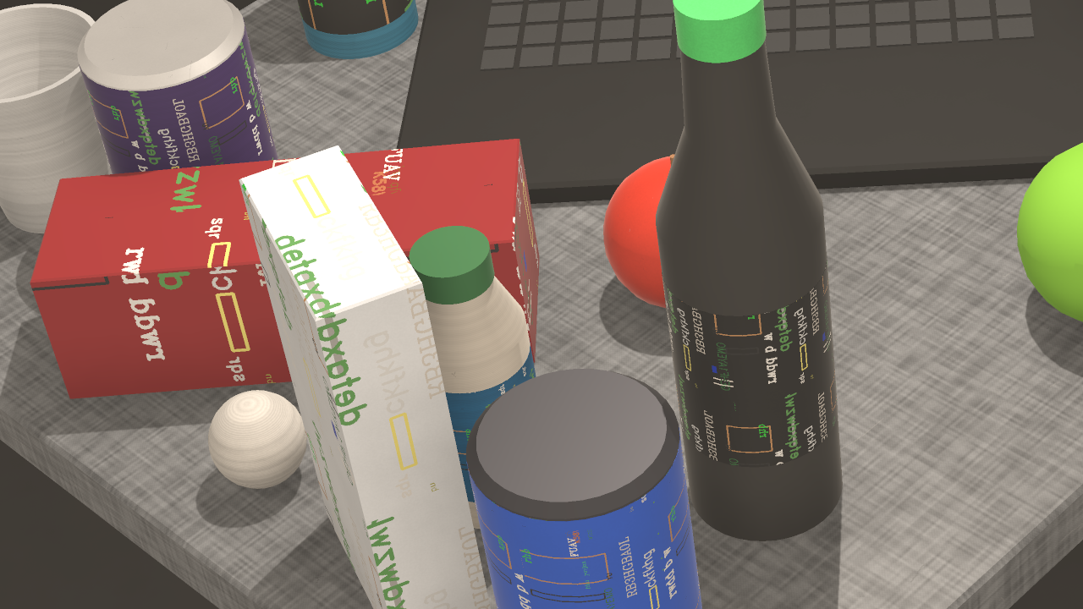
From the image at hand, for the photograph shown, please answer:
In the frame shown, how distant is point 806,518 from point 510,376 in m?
0.127

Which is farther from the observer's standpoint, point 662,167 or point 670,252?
point 662,167

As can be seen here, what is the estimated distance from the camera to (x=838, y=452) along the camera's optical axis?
942 millimetres

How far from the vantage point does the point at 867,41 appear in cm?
116.1

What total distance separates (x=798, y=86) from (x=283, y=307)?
0.355m

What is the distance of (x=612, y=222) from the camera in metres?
1.028

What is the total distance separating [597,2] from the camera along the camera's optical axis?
3.986 ft

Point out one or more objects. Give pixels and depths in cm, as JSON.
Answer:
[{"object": "bottle", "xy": [746, 290], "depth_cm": 85.9}, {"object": "ball", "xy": [257, 439], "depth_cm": 97.3}]

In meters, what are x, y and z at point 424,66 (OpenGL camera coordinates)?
(-0.057, 0.116, -1.194)

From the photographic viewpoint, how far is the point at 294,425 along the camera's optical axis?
0.983 metres

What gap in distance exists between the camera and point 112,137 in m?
1.070

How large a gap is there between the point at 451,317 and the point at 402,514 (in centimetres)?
7.9

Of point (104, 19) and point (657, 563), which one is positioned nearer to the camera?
point (657, 563)

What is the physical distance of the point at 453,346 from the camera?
2.978ft

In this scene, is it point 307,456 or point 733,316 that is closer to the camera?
point 733,316

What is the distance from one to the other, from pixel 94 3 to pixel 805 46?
4.754 feet

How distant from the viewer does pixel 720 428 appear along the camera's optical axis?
2.977 feet

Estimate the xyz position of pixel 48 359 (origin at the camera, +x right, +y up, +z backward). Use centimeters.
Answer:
(-21.7, -2.4, -108.0)
